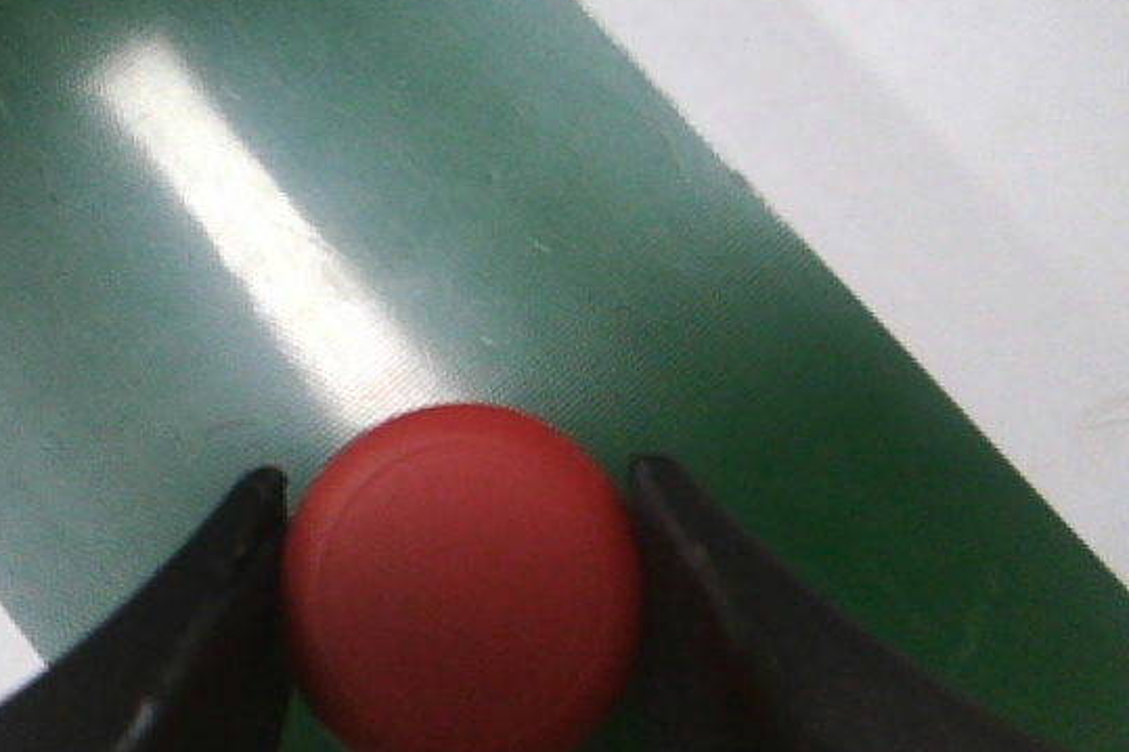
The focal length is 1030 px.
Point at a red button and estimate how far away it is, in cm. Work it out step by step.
Pixel: (461, 570)
Opposite edges: (288, 609), (639, 584)
Span in the image = sqrt((639 - 288)^2 + (609 - 584)^2) = 352 px
Physical span ≈ 3.4 cm
Distance = focal length * physical span / span in the image = 1030 * 3.4 / 352 = 9.9 cm
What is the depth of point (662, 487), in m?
0.104
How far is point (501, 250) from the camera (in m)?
0.186
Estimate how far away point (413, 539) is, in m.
0.101
